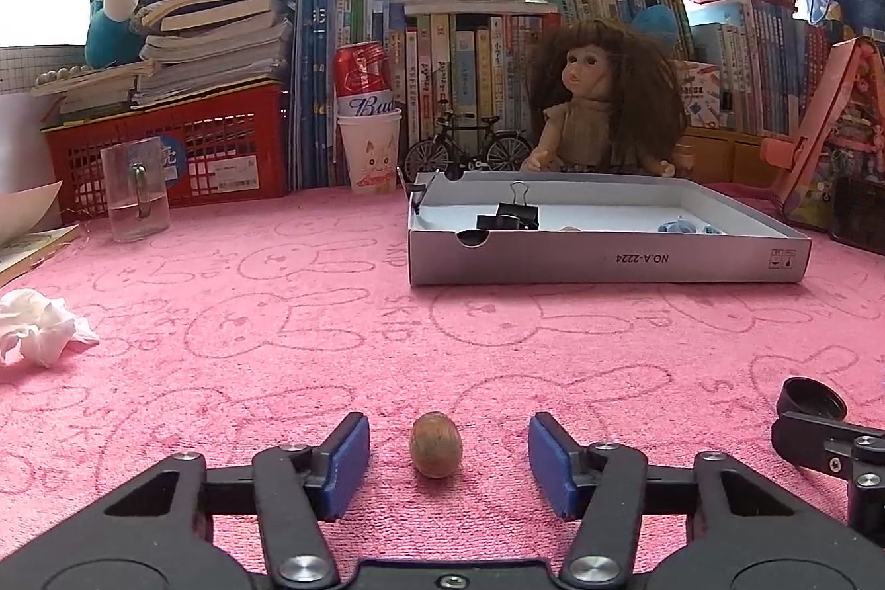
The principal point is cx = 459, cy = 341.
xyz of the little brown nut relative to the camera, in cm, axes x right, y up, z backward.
-0.6, -4.3, -15.1
